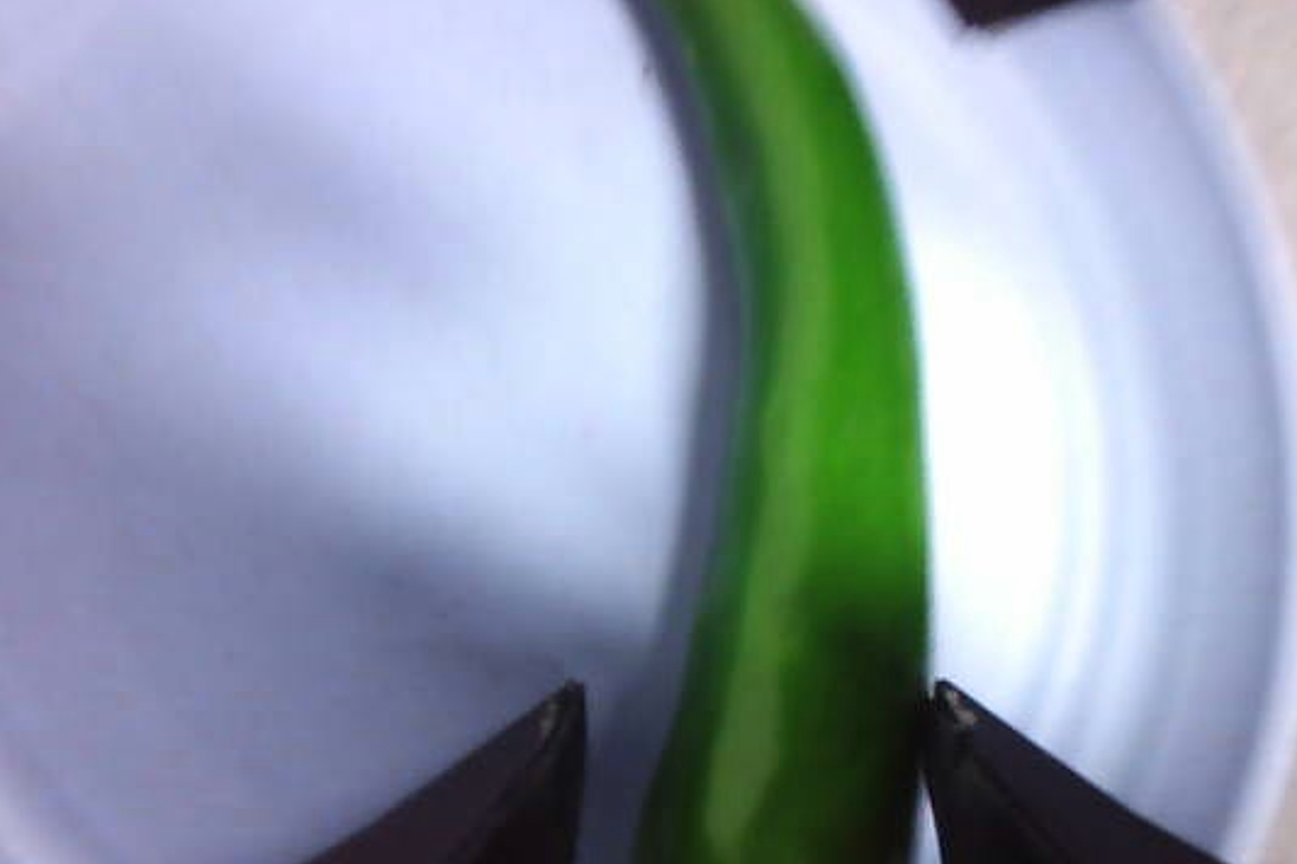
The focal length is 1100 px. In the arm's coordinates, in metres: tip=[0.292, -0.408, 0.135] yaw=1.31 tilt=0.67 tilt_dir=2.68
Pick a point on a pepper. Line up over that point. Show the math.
Pepper: pixel (801, 619)
Where the gripper would land: (750, 726)
Error right in the picture ≈ 0.008 m
Error up in the picture ≈ 0.013 m
Picture right, in the arm's axes = (cos(yaw), sin(yaw)) = (cos(1.31), sin(1.31)) = (0.258, 0.966)
Picture up, in the arm's axes = (-sin(yaw), cos(yaw)) = (-0.966, 0.258)
Move = error right × picture right + error up × picture up = 0.008 × (0.258, 0.966) + 0.013 × (-0.966, 0.258) = (-0.010, 0.011) m
Target = tip + move = (0.292, -0.408) + (-0.010, 0.011) = (0.282, -0.397) m
Distance to move = √((-0.010)² + 0.011²) = 0.015 m
Already lined up (within 0.02 m)? 0.015 < 0.02, so yes
